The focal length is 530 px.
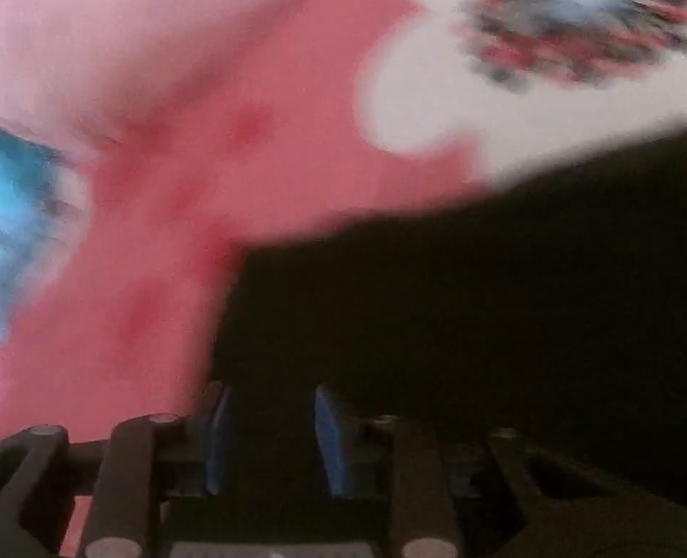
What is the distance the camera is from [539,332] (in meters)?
0.15

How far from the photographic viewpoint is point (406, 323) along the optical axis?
0.19 meters

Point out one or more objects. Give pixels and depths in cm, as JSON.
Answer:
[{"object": "black garment", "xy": [513, 318], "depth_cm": 16.2}]

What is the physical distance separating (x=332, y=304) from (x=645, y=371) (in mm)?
127

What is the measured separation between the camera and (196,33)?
15.32 inches

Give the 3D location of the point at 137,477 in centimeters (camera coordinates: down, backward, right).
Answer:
(3.1, -7.4, -3.1)

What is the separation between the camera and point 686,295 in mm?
127

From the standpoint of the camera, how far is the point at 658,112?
0.522ft

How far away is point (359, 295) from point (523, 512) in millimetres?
150

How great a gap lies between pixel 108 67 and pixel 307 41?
0.18 metres

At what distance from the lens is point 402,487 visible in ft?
0.24

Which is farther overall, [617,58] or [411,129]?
[411,129]

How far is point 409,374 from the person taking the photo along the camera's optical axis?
0.18 metres

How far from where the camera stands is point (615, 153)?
0.16 meters

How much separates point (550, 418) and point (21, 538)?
0.13 m

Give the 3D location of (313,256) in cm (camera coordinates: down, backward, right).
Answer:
(-1.0, -24.1, -1.3)

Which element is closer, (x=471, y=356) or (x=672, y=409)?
(x=672, y=409)

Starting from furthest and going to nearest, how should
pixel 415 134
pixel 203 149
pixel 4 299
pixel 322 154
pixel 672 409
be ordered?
pixel 4 299, pixel 203 149, pixel 322 154, pixel 415 134, pixel 672 409
